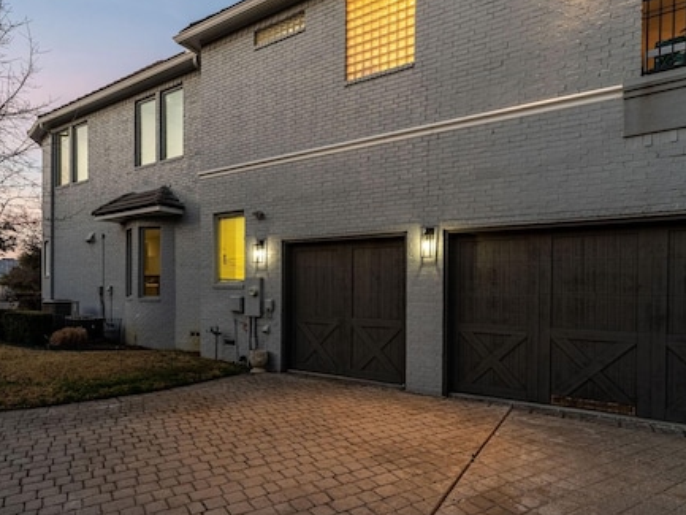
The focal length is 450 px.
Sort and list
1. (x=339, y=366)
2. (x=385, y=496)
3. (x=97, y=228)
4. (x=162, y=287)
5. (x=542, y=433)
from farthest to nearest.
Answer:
(x=97, y=228), (x=162, y=287), (x=339, y=366), (x=542, y=433), (x=385, y=496)

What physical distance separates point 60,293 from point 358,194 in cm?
1251

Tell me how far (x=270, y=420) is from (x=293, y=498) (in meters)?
2.09

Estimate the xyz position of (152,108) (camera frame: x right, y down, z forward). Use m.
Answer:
(-5.18, -4.04, 12.15)

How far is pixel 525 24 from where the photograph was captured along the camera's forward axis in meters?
6.29

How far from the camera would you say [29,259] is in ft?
71.7

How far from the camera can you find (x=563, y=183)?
233 inches

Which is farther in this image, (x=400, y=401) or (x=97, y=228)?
(x=97, y=228)

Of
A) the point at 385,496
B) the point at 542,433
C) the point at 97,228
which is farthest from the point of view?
the point at 97,228

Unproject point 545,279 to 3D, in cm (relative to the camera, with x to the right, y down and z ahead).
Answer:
(268, 30, 618)

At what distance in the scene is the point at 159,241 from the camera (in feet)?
38.1

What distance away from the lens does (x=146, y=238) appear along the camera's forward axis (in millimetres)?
11737

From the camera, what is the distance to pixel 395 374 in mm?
7355

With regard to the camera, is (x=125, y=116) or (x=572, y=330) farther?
(x=125, y=116)

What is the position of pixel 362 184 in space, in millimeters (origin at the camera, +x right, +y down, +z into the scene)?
(303, -1219, 7659)

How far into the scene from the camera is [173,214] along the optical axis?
429 inches

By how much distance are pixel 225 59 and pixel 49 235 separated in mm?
10428

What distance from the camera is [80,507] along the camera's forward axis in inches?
132

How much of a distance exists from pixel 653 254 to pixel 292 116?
612cm

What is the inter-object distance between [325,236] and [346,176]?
1107 mm

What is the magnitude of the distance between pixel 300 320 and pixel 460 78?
4.91 meters

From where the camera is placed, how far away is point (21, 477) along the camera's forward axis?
386cm

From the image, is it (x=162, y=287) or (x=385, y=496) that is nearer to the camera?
(x=385, y=496)
